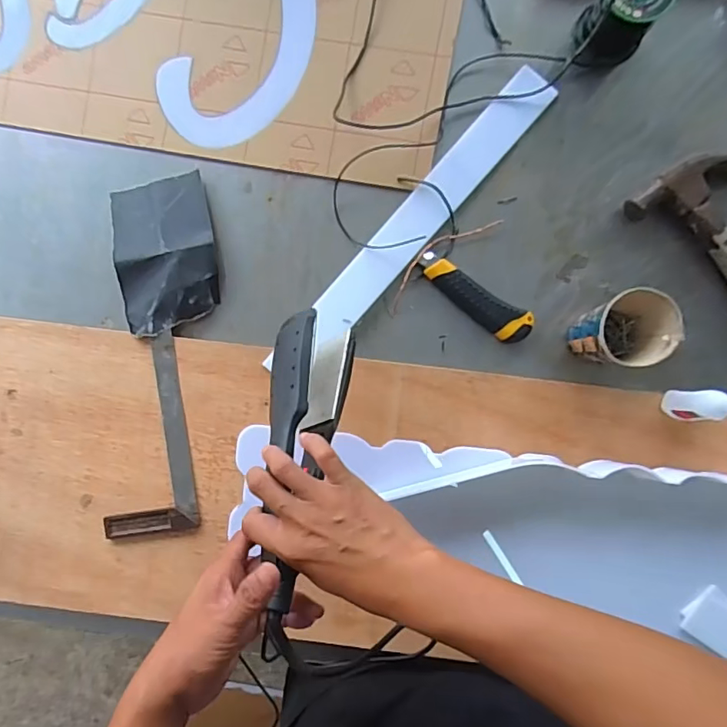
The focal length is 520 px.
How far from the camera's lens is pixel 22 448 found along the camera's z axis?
564 millimetres

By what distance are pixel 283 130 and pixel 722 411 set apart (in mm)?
561

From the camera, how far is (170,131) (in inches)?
24.52

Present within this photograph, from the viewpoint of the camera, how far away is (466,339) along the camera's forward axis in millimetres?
633

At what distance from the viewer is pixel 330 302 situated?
1.986ft

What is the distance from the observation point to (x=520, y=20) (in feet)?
2.188

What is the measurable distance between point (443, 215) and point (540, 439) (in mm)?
281

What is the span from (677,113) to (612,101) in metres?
0.075

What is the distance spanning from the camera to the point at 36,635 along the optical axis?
121.4cm

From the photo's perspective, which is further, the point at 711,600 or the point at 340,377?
the point at 711,600

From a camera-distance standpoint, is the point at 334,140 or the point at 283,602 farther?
the point at 334,140

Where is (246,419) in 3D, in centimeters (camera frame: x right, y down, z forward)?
(-14.2, 7.0, 59.6)

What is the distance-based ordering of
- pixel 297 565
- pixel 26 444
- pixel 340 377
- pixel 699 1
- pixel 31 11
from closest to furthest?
pixel 297 565
pixel 340 377
pixel 26 444
pixel 31 11
pixel 699 1

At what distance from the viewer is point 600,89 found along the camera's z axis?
0.673m

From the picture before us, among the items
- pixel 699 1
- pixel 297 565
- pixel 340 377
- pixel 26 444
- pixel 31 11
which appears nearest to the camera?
pixel 297 565

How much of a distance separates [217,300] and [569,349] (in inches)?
16.42

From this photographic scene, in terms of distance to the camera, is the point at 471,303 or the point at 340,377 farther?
the point at 471,303

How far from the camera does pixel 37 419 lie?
0.576 meters

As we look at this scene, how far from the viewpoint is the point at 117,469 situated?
0.571m

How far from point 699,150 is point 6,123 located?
2.643 ft

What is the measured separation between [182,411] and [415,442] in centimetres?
27.5

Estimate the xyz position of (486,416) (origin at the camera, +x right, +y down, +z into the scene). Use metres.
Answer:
(0.137, 0.067, 0.621)

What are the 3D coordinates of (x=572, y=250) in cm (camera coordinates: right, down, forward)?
(23.4, -12.4, 65.3)
